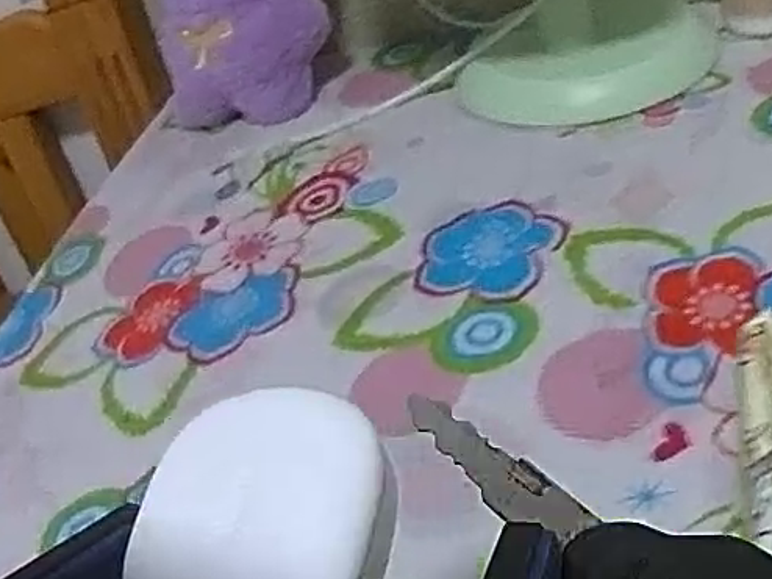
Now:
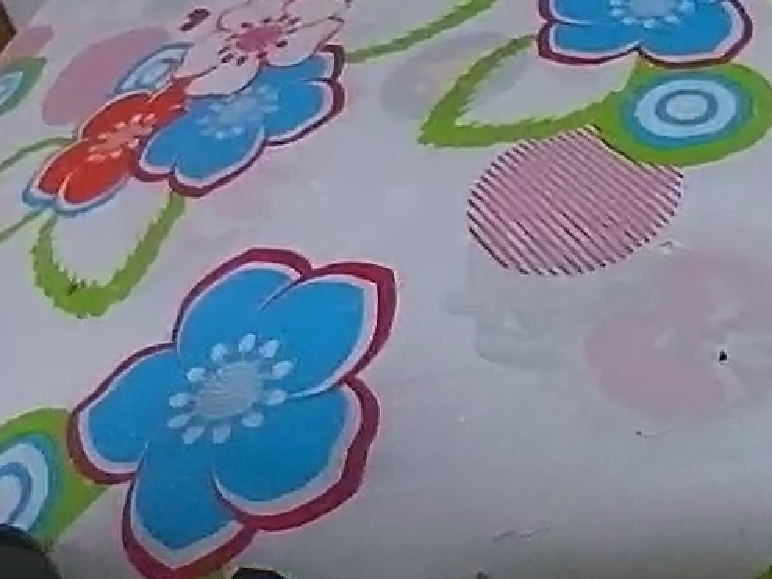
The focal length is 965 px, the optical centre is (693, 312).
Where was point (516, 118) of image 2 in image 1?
[389, 332]
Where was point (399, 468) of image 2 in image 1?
hidden
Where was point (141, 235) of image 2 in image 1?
[169, 388]
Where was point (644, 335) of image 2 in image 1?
[422, 474]
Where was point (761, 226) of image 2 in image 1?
[499, 414]
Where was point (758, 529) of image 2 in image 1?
[448, 577]
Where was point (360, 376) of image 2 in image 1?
hidden
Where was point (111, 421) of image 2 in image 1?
hidden
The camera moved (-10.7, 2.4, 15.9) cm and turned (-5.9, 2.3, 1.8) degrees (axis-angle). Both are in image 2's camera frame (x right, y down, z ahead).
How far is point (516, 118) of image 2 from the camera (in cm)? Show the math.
In image 1: (389, 332)
Lens distortion: too large to triangulate
Estimated depth ≈ 26.0 cm
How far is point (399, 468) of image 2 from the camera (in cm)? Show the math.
In image 1: hidden, so can't triangulate
Estimated depth ≈ 18.2 cm
